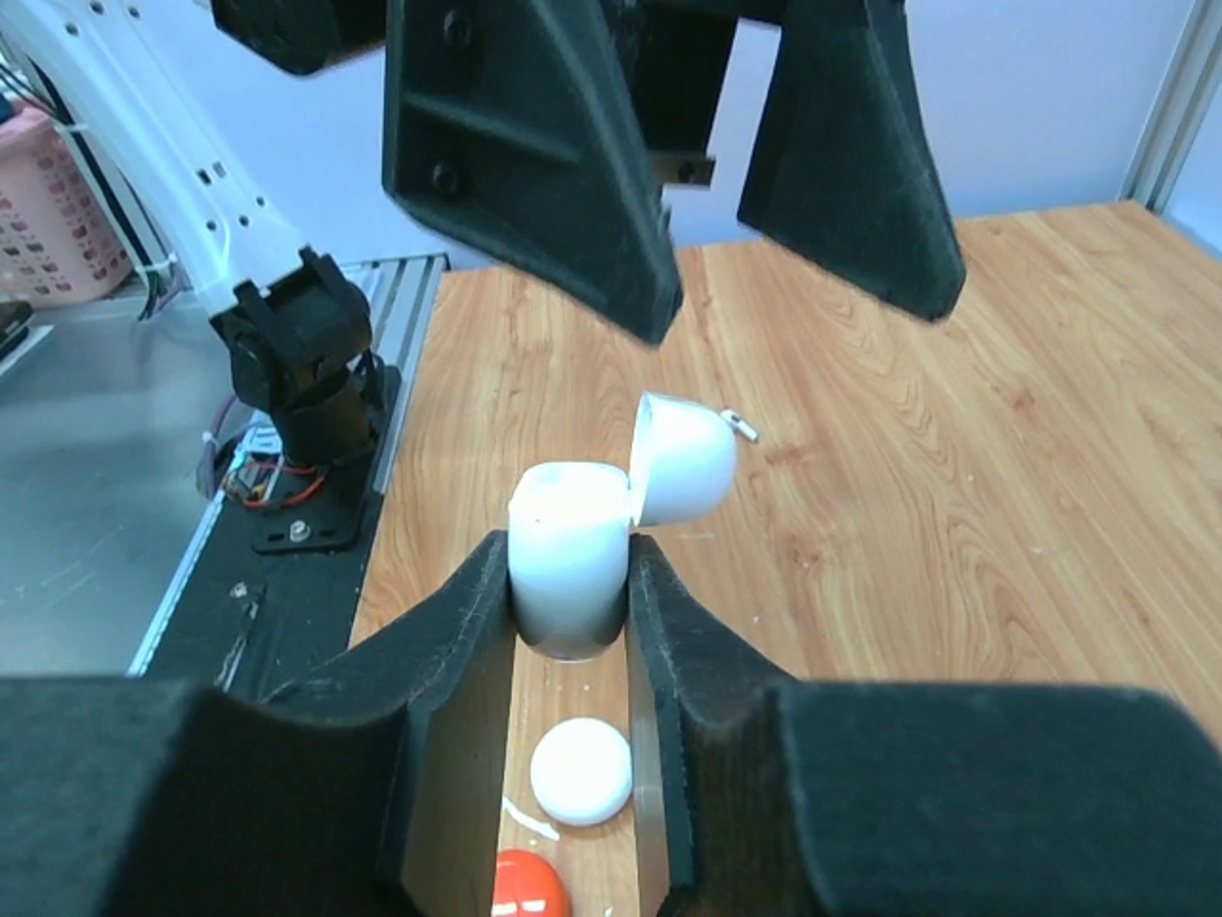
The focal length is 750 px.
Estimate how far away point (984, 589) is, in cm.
42.0
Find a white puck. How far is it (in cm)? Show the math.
Pixel: (583, 759)
Edges: (581, 719), (581, 826)
Size in the image = 826 - 719 = 107 px
Real size ≈ 4.7 cm
Distance from the camera = focal length · real size / size in the image = 750 · 4.7 / 107 = 32.9 cm
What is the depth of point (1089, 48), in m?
0.675
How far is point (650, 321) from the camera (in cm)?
12.7
